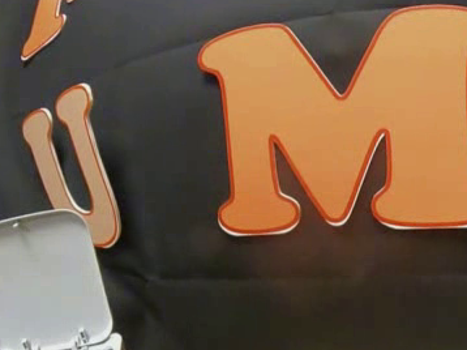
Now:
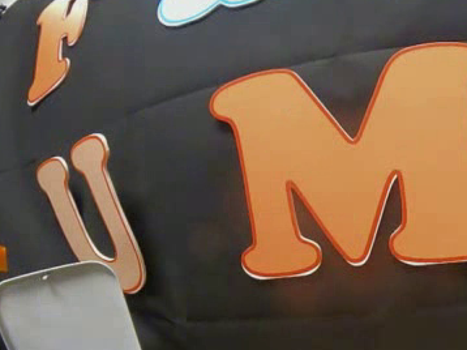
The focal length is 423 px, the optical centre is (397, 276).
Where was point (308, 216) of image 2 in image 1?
[289, 172]
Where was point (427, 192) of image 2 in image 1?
[414, 153]
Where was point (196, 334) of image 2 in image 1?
[167, 293]
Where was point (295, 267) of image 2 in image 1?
[272, 224]
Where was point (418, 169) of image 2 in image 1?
[406, 128]
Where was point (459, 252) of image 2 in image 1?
[443, 218]
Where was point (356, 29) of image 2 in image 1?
out of view
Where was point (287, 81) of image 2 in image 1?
[279, 36]
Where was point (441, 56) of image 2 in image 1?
[440, 18]
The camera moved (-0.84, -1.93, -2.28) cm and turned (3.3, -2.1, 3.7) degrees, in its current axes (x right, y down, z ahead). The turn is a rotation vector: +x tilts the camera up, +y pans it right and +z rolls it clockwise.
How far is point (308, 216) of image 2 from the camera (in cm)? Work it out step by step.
Same point in image 1: (289, 172)
Lens distortion: too large to triangulate
Depth ≈ 56.8 cm
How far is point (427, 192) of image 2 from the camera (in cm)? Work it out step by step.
Same point in image 1: (414, 153)
Lens distortion: too large to triangulate
Depth ≈ 53.0 cm
